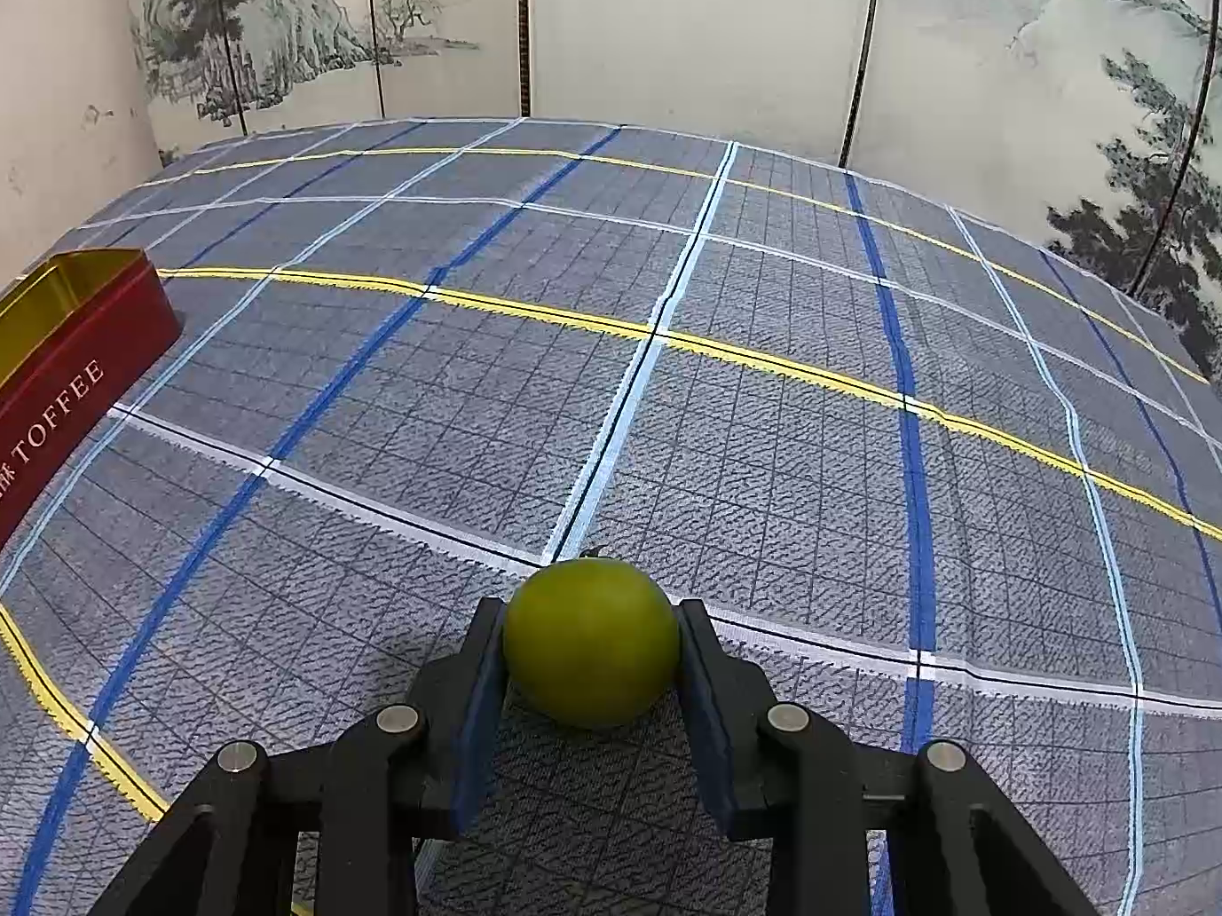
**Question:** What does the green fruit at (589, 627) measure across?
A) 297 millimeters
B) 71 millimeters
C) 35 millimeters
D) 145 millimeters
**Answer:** C)

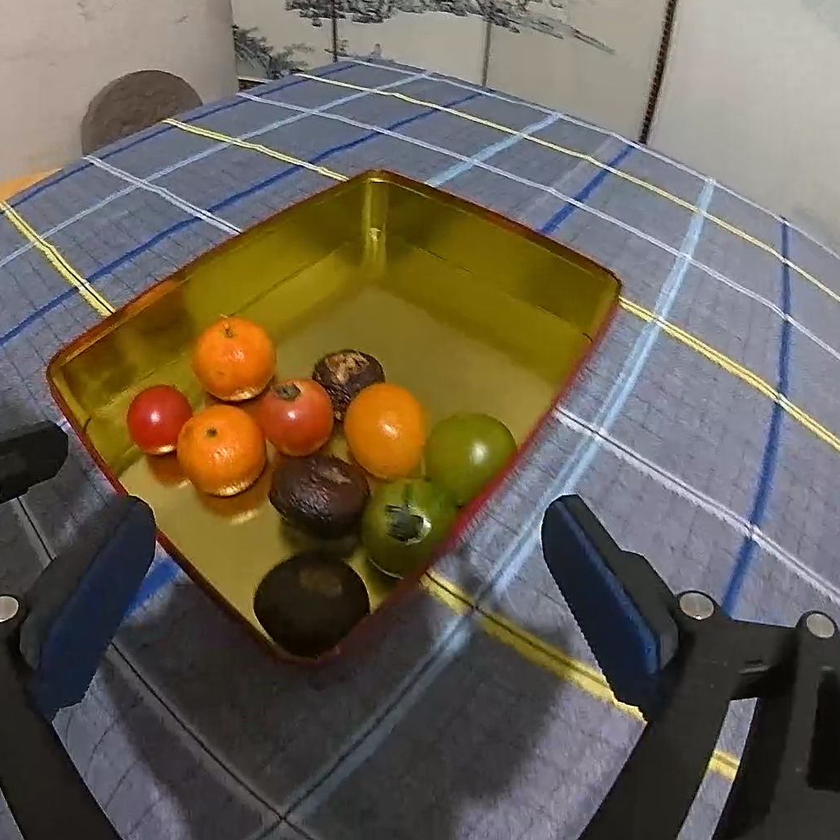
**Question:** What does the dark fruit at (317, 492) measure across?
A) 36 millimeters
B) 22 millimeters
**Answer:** A)

